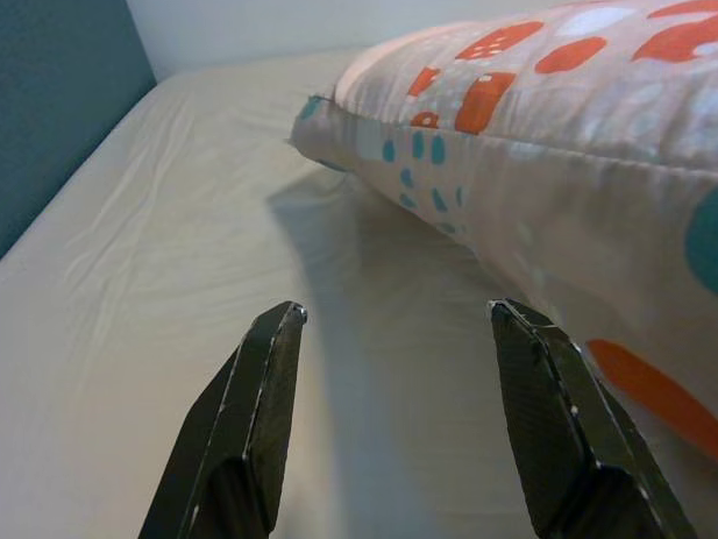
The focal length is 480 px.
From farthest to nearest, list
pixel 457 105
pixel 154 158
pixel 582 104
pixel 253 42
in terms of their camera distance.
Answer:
pixel 253 42 → pixel 154 158 → pixel 457 105 → pixel 582 104

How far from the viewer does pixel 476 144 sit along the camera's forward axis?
188 mm

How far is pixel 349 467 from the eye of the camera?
237 millimetres

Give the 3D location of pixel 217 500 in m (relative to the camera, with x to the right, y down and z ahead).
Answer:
(-0.020, 0.033, 0.067)

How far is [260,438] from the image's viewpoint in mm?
74

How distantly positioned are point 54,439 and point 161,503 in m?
0.28

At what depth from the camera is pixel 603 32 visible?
17.1cm

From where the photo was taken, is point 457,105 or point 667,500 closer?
point 667,500

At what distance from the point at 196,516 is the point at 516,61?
198 mm

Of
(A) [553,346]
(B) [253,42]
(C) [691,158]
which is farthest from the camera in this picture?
(B) [253,42]

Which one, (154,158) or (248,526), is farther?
(154,158)

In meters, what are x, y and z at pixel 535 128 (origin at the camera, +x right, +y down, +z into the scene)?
(0.061, -0.048, 0.161)

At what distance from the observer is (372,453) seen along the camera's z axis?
240mm

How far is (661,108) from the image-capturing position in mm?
123

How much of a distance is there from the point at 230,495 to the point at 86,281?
41.5 cm

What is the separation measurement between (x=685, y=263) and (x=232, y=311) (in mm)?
311

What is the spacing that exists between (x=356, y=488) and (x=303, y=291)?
16.9cm

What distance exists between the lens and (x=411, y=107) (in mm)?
238

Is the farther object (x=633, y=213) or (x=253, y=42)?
(x=253, y=42)

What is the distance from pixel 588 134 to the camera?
0.459 ft

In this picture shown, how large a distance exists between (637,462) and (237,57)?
37.15 inches

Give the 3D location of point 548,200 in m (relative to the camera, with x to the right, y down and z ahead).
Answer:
(0.061, -0.022, 0.151)

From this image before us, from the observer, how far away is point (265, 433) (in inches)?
3.03
